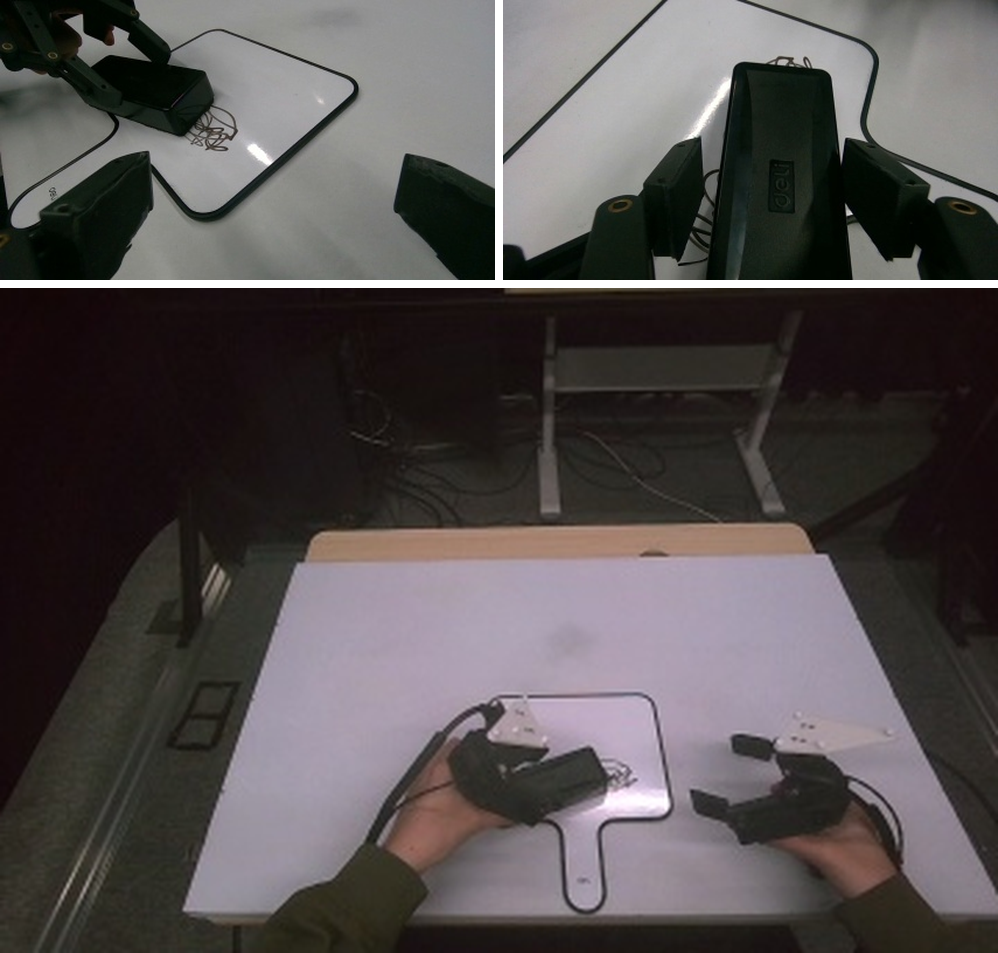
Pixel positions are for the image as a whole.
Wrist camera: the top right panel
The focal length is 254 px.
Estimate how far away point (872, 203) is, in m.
0.077
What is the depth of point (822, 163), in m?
0.094
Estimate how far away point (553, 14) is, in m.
0.179
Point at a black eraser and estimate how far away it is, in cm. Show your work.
Position in the image: (776, 175)
Edges: (720, 171), (840, 171)
Apparent size = 840 - 720 = 120 px
Physical size ~ 4.3 cm
Depth = focal length * physical size / apparent size = 254 * 4.3 / 120 = 9.1 cm
